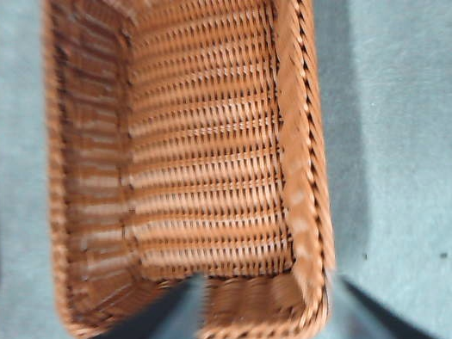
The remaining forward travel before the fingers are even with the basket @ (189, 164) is 180 millimetres.
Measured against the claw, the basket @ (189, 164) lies left.
